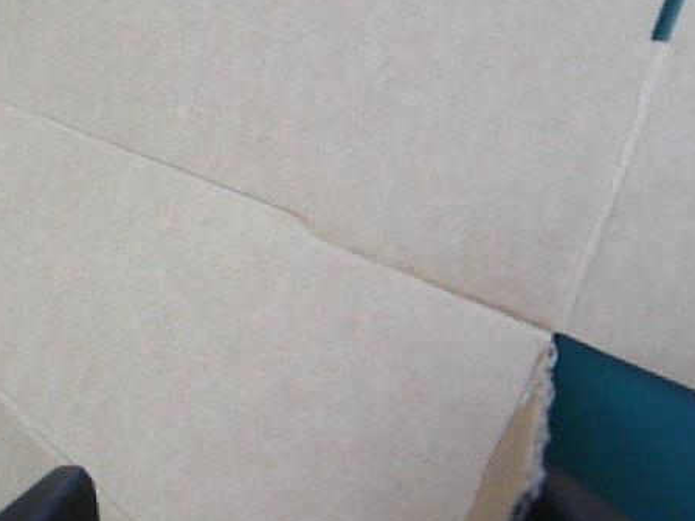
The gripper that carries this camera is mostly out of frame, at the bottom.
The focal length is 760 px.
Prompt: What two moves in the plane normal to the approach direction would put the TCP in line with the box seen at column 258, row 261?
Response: Left 1.1 cm, then up 0.9 cm

